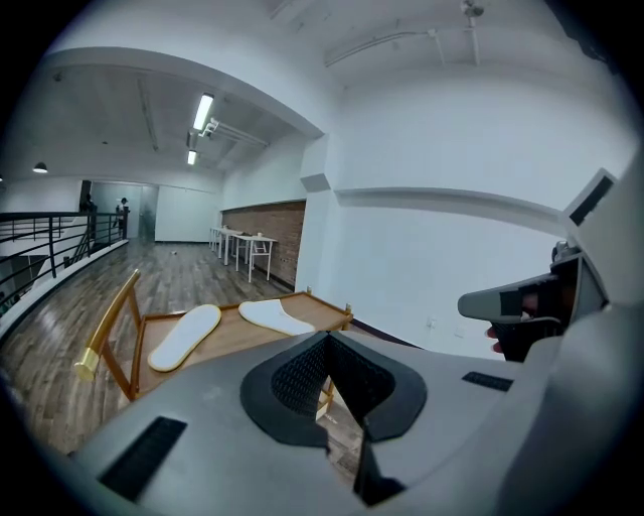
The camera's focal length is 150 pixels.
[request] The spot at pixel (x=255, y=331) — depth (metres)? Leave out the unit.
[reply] 0.398
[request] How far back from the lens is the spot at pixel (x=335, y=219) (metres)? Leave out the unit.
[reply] 1.759
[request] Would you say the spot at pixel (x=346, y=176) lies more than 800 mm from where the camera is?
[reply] yes
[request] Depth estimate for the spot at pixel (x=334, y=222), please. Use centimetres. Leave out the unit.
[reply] 175.5
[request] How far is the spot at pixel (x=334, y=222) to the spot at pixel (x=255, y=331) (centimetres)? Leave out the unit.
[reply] 152.9
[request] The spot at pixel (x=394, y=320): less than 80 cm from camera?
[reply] no
